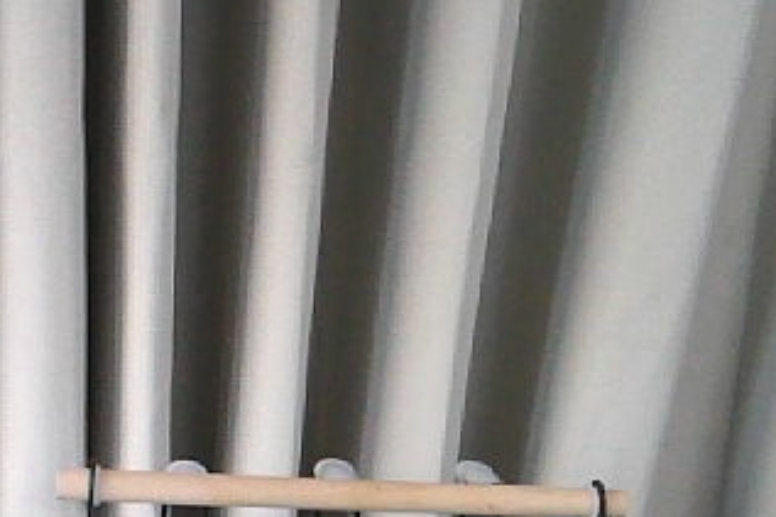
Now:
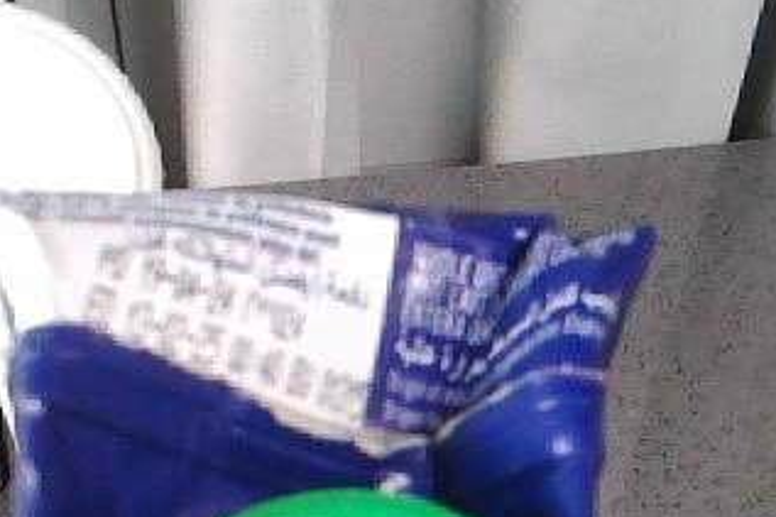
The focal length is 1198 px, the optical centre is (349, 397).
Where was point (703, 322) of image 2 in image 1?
out of view
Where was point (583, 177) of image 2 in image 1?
out of view
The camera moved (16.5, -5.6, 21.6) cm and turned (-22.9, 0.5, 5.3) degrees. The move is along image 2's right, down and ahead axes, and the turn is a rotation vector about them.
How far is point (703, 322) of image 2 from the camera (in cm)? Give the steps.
Match in image 1: out of view, so can't triangulate
Depth ≈ 45.6 cm
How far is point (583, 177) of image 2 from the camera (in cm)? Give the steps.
Match in image 1: out of view, so can't triangulate
Depth ≈ 53.4 cm
